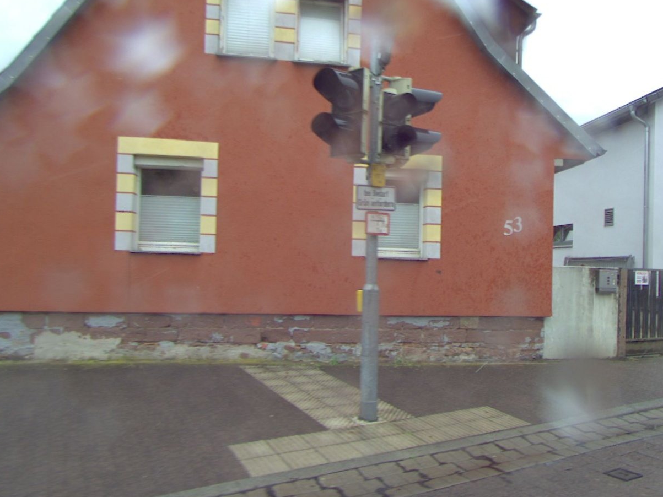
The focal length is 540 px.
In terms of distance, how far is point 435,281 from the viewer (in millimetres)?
7487

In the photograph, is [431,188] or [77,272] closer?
[77,272]

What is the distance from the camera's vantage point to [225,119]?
7.16 metres

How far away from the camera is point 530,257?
25.2ft

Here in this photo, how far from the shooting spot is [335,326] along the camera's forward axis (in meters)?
7.37

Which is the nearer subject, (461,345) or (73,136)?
(73,136)

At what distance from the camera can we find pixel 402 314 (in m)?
7.48

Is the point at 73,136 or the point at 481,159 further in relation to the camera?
the point at 481,159

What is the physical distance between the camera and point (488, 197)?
755cm

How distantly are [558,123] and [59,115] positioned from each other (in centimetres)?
665

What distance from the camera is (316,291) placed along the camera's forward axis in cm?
727

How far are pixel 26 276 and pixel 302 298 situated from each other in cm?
340

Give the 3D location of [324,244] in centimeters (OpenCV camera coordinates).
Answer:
(-9, -5, 734)

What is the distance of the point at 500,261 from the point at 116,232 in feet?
17.0

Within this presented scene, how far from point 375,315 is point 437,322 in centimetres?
89

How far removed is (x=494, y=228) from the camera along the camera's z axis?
300 inches

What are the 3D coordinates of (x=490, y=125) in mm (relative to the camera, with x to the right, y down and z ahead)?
(2269, -1677, 7612)

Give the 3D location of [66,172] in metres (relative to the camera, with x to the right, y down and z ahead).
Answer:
(-3.31, -0.91, 6.99)

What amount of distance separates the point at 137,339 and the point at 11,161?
2583mm

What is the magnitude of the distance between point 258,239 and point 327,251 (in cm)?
93

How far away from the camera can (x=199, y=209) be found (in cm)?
717
